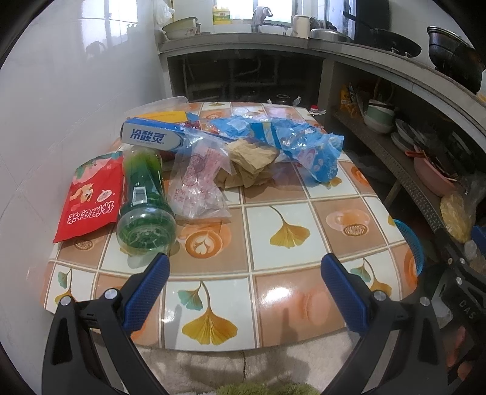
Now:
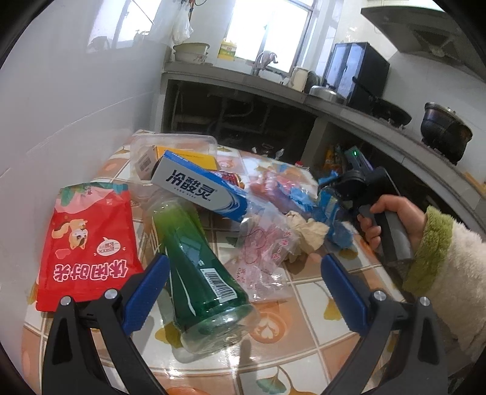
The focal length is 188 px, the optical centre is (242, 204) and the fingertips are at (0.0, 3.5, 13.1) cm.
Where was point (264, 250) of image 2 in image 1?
[204, 173]
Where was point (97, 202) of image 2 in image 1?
[100, 169]
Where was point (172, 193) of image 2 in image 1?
[137, 146]
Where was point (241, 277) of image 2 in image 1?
[180, 196]
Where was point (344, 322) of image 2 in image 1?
[292, 253]
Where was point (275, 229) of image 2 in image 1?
[214, 154]
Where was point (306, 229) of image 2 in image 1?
[246, 150]
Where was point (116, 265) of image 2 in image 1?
[106, 205]
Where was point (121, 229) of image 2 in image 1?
[114, 182]
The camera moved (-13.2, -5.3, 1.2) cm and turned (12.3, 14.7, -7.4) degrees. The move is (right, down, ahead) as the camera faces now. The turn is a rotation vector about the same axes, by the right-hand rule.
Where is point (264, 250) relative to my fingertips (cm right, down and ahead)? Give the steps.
Same point in image 1: (204, 173)
Lens distortion: small
Without the rotation = (204, 173) rotated by (-12.3, -14.7, 7.4) degrees = (153, 205)
Parallax in x = 153 - 264 = -111 px
Pixels from centre = 153 - 242 = -89 px
Depth = (focal length * move right - pixels from centre * move ahead) / parallax = (188 * (-13.2) - (-89) * 1.2) / (-111) = (-2481.6 - (-106.8)) / (-111) = -2374.8 / (-111) = 21.4 cm
Right of the camera ~ 2.5 cm
Down from the camera ~ 5.4 cm
From the fingertips = (right, down, depth) - fingertips = (2.5, 5.4, 21.4) - (0.0, 3.5, 13.1) = (2.5, 1.9, 8.3) cm
Would closing now pinch that exact spot? no
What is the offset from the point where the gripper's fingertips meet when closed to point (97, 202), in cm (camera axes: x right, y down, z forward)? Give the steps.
Same point in image 1: (100, 169)
Lens distortion: too large to triangulate
Depth ~ 21.3 cm
Right of the camera ~ -21.3 cm
Down from the camera ~ -0.4 cm
From the fingertips = (right, down, depth) - fingertips = (-21.3, -0.4, 21.3) - (0.0, 3.5, 13.1) = (-21.3, -3.9, 8.2) cm
Would closing now pinch that exact spot? no
